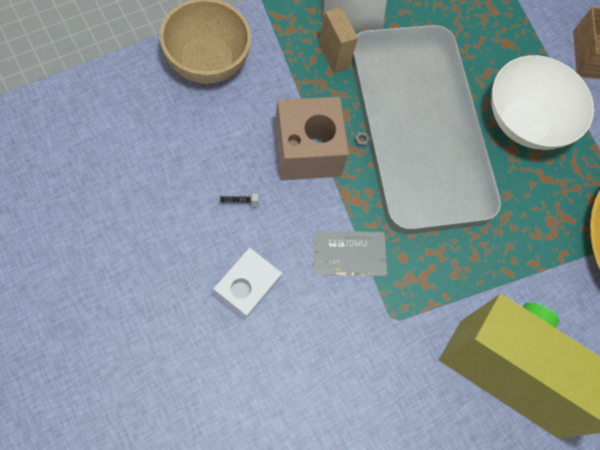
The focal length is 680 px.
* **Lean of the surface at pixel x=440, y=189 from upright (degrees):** 90°
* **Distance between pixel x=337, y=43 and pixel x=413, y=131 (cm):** 15 centimetres
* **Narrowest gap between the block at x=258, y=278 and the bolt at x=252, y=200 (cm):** 6 centimetres
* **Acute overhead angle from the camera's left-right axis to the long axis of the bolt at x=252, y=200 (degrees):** 2°
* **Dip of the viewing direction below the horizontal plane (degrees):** 69°
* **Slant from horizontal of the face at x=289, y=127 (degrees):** 0°
